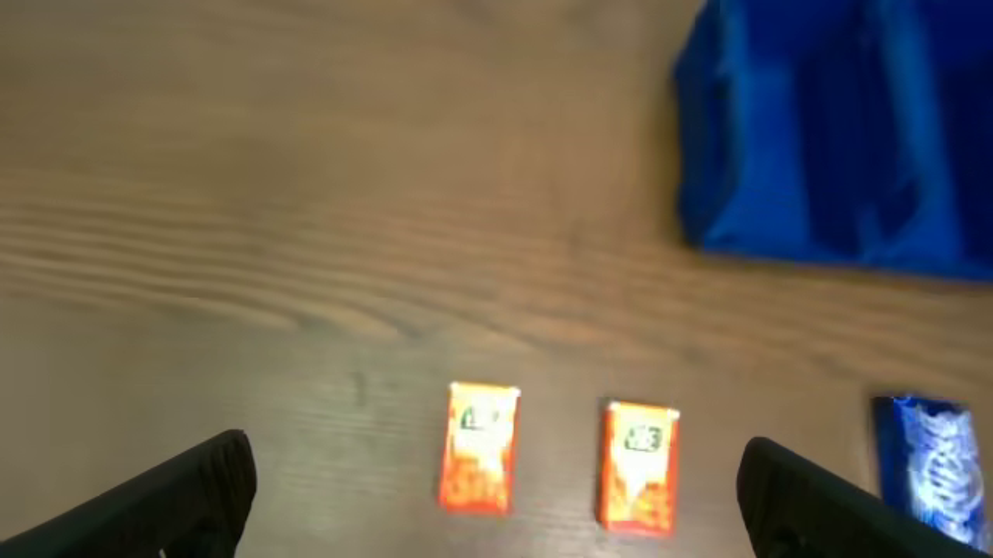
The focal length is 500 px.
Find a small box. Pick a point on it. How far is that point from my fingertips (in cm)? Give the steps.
Where the fingertips would meet: pixel (486, 466), depth ≈ 9.6 cm
Small box: pixel (640, 471), depth ≈ 25.9 cm
Forward = object depth − fingertip depth = 25.9 − 9.6 = 16.3 cm
Right of the fingertips ≈ 8.0 cm
Down from the fingertips ≈ 6.3 cm
Straight-line distance = √(forward² + right² + down²) = √(16.3² + 8.0² + 6.3²) = 19.2 cm
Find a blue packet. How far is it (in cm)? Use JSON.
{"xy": [925, 439], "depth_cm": 25.9}
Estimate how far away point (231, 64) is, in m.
0.331
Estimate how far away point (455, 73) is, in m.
0.341
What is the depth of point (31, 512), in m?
0.247
